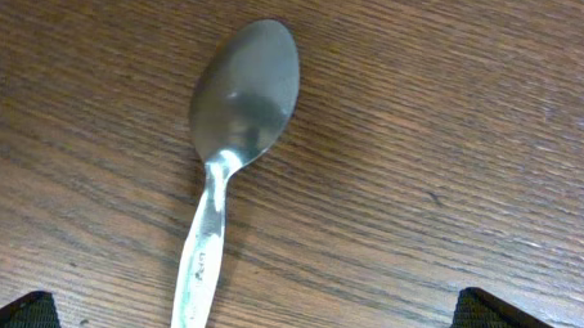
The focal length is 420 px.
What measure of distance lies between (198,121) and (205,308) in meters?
0.059

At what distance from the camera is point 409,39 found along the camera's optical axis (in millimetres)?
124

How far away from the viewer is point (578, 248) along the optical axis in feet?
0.439

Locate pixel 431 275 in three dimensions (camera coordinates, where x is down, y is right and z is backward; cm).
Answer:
(3.5, 4.3, -13.4)

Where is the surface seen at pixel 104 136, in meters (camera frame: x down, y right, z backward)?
(-0.008, -0.059, -0.126)

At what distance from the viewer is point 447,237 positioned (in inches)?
5.22

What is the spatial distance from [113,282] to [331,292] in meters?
0.071

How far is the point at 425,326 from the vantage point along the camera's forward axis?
137mm

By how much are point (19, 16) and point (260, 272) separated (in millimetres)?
109

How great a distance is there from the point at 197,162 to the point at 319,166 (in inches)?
1.48

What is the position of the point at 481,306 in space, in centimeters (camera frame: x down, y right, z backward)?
(2.9, 3.8, -8.8)

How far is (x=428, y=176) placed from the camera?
13.0 centimetres

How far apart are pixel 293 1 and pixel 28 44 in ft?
0.269

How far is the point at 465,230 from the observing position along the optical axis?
0.132 metres

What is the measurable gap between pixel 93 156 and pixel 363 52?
89 mm

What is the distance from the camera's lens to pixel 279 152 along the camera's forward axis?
0.128 metres

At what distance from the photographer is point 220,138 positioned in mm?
111

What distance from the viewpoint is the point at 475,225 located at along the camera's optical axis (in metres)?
0.132
